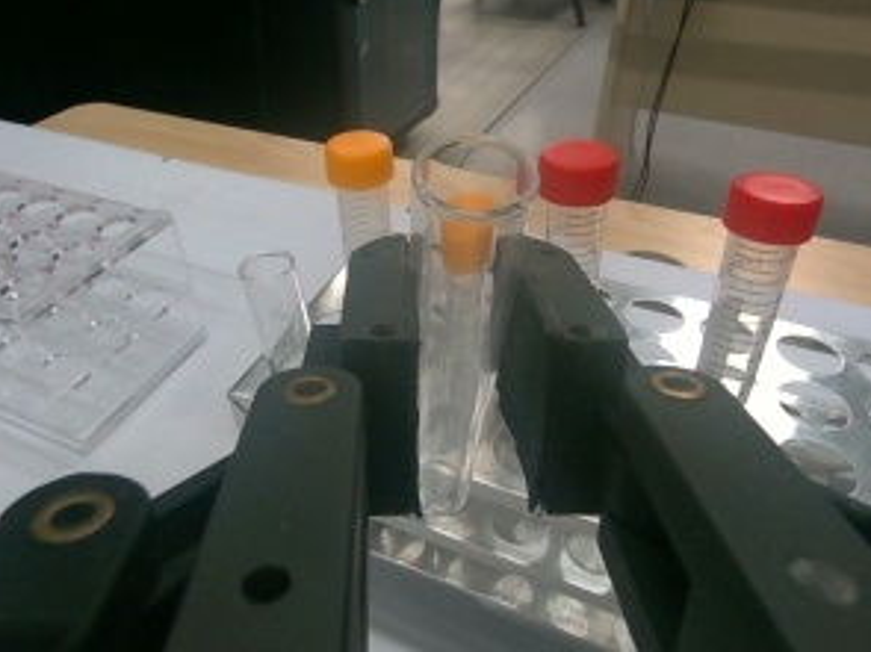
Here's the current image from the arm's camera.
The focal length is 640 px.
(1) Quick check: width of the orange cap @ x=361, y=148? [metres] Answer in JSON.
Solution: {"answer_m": 0.02}
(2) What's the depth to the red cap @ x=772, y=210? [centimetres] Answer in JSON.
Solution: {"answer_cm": 15}
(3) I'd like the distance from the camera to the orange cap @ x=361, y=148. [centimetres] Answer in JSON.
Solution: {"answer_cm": 19}
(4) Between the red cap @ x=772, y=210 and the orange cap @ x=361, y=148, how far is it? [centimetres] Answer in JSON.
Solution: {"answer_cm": 11}
